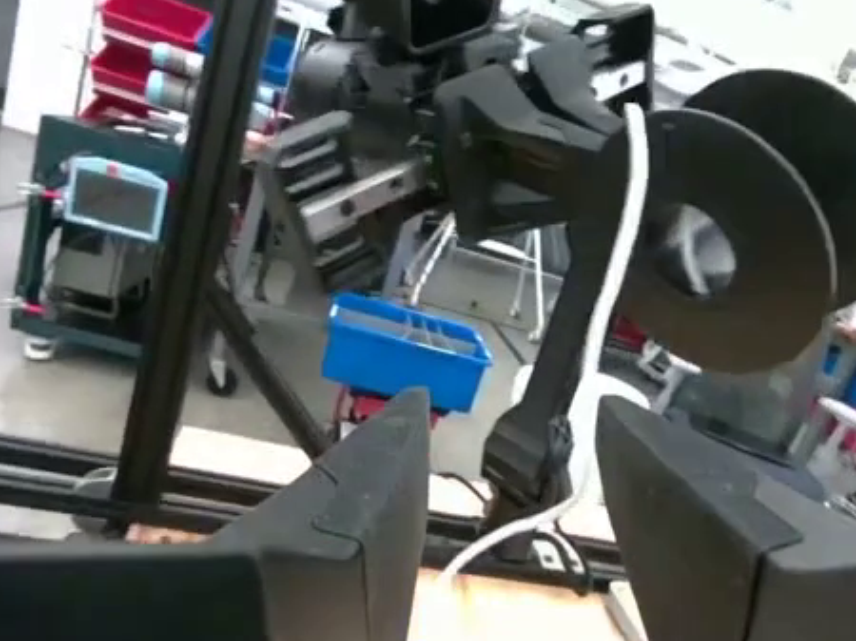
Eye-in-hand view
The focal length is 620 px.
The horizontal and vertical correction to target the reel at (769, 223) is six centimetres to the right and three centimetres up.
